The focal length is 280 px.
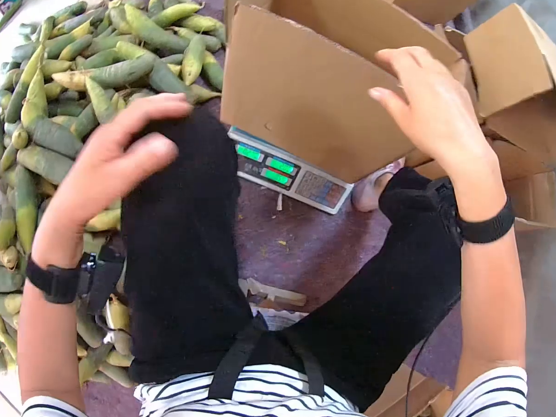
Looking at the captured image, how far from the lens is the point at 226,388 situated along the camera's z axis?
27.0cm

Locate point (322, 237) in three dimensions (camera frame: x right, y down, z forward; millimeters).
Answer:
(114, 74, 717)

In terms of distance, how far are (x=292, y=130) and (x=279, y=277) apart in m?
0.359

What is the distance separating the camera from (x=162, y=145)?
0.622 ft

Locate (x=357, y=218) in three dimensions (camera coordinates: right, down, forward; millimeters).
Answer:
(210, 24, 730)

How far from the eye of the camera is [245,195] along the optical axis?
0.702 metres

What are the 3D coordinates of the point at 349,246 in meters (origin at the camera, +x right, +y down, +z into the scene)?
(0.187, 0.098, 0.727)

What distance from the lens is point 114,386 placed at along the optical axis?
23.18 inches

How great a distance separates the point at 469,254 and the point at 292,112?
0.381m

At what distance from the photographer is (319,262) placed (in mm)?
714

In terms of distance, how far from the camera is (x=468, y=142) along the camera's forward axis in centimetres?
18.5

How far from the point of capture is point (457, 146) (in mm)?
189

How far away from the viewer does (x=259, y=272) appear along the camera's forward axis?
690mm

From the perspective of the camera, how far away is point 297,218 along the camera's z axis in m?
0.716
